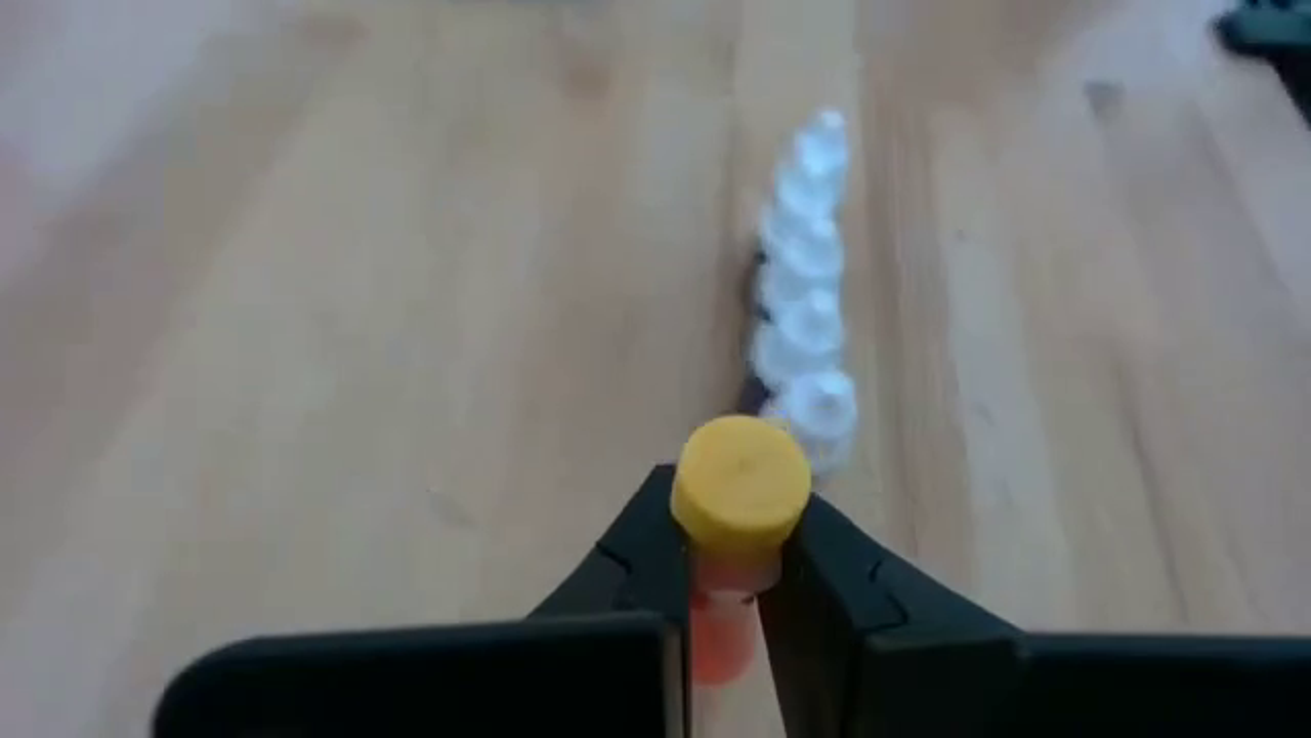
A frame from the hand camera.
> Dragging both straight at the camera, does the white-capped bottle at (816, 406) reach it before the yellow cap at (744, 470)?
no
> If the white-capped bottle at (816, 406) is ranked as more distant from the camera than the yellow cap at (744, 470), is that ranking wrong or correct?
correct
